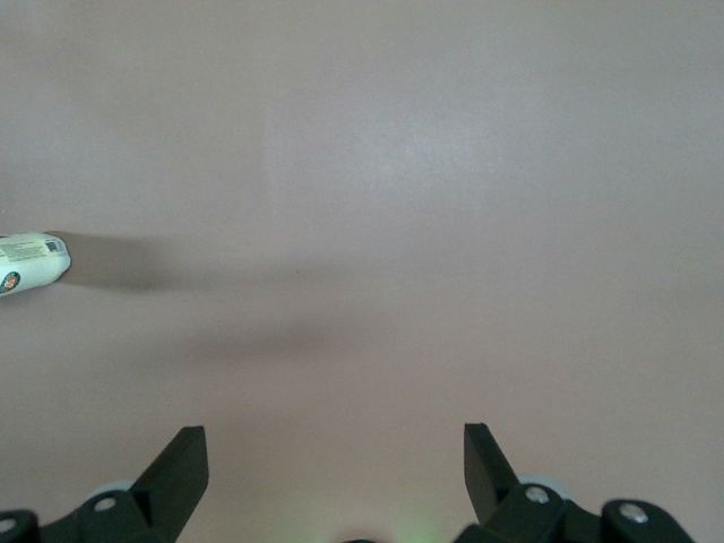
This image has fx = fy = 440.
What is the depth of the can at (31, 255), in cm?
59.2
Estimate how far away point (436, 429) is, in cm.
68.0
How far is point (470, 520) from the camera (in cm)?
70.8
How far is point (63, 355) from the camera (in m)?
0.641
